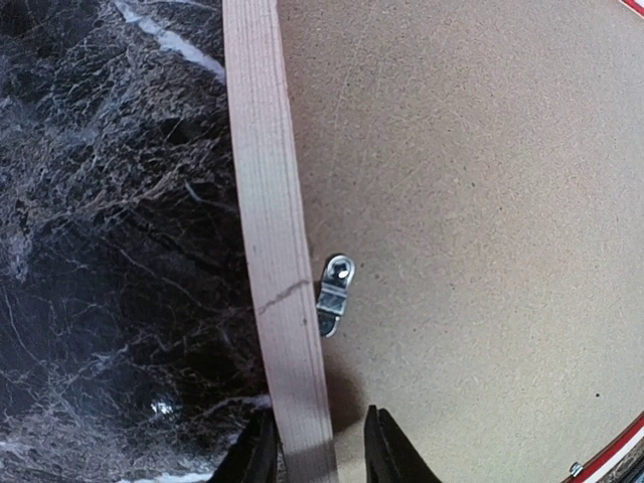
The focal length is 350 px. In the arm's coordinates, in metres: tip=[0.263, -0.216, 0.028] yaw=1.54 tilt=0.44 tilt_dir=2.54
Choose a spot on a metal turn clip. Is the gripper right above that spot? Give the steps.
Metal turn clip: at (340, 267)
Going straight down, the gripper lands at: (321, 425)
Gap right in the image ≈ 0.009 m
Gap up in the image ≈ 0.046 m
Image right, in the arm's axes = (cos(yaw), sin(yaw)) = (cos(1.54), sin(1.54)) = (0.031, 1.000)
Image up, in the arm's axes = (-sin(yaw), cos(yaw)) = (-1.000, 0.031)
Move = gap right × image right + gap up × image up = 0.009 × (0.031, 1.000) + 0.046 × (-1.000, 0.031) = (-0.046, 0.010) m
New position = tip + move = (0.263, -0.216) + (-0.046, 0.010) = (0.217, -0.206) m
Distance to move = √((-0.046)² + 0.010²) = 0.047 m
Lined up (within 0.02 m)? 0.047 ≥ 0.02, so no
